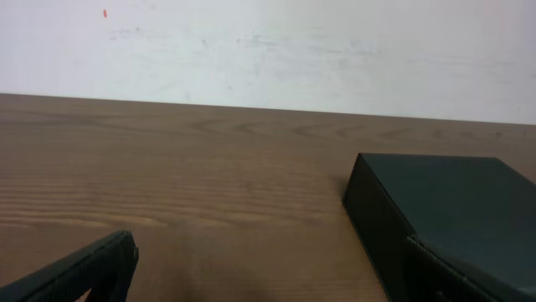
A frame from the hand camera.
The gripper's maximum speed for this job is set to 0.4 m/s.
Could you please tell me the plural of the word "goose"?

It is "geese".

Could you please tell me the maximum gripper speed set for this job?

The maximum gripper speed is set to 0.4 m/s.

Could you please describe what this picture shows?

A dark, box-shaped object sits on the right of a brown wood-grain surface, with a whitish surface behind it and black gripper fingers at the bottom edge.

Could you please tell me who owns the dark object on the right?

I can't tell who owns it from the photo.

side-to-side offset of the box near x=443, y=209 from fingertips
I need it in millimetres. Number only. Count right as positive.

+166

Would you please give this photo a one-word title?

Workspace

